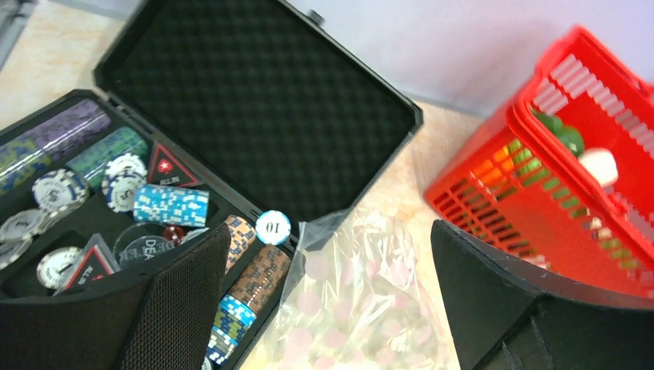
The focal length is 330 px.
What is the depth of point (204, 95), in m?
0.40
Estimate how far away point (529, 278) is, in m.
0.09
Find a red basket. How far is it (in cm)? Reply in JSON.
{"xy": [541, 211], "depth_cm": 41.6}
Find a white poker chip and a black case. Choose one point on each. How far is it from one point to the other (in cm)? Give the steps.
White poker chip: at (273, 223), depth: about 38.7 cm
Black case: at (225, 77), depth: about 39.7 cm
Offset in the image plane: about 18.3 cm
Depth offset = 39.7 - 38.7 = 1.0 cm
Distance = sqrt(offset in the image plane^2 + depth offset^2) = sqrt(18.3^2 + 1.0^2) = 18.3 cm
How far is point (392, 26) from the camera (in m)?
0.56
